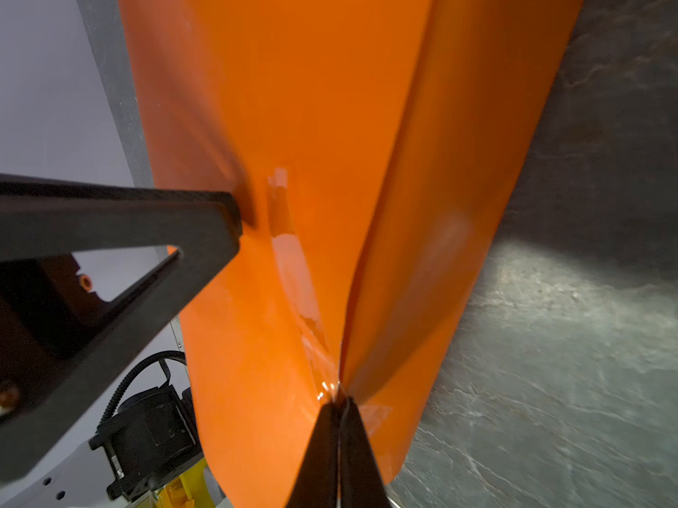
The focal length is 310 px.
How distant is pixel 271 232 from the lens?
0.09 meters

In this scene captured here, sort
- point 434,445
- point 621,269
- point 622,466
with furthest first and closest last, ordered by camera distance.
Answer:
point 434,445
point 622,466
point 621,269

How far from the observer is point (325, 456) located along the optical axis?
72 mm

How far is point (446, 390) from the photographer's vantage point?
0.17 metres

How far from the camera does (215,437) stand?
0.532 feet

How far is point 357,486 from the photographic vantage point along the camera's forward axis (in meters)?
0.06

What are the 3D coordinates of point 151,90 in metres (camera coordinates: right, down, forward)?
(-0.070, -0.057, 0.115)

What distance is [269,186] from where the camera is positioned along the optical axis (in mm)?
81

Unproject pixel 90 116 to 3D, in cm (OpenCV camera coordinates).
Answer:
(-37.4, -19.4, 46.1)

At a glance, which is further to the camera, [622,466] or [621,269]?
[622,466]

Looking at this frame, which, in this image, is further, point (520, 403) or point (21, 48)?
point (21, 48)

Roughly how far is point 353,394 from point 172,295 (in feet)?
0.18

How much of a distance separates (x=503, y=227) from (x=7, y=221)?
0.14 m

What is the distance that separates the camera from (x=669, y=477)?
10.7 cm

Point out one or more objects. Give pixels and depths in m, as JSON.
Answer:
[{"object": "paper", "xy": [321, 117], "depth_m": 0.061}]

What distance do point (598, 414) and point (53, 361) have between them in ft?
0.57

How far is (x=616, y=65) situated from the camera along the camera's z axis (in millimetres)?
81

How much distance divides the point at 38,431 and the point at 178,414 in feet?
0.99
